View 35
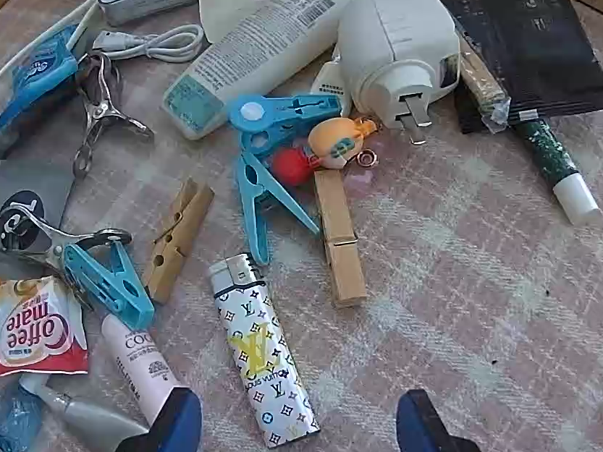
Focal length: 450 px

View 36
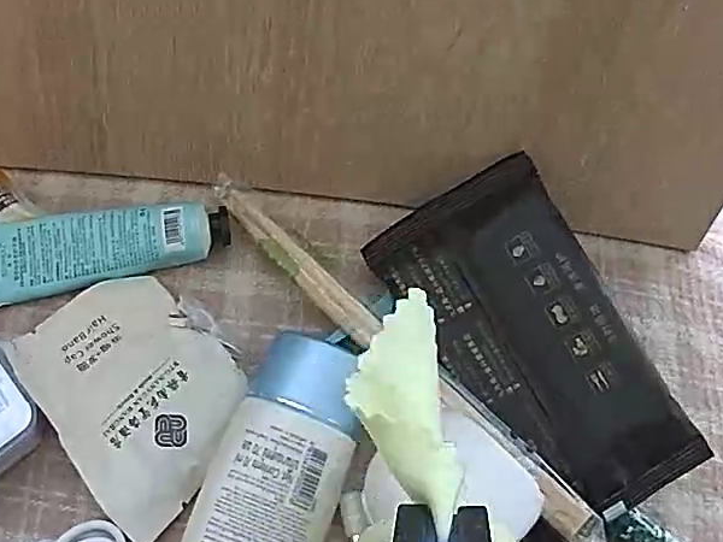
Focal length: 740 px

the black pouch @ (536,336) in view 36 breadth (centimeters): 6
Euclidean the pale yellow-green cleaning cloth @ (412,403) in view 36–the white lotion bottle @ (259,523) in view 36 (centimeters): 13
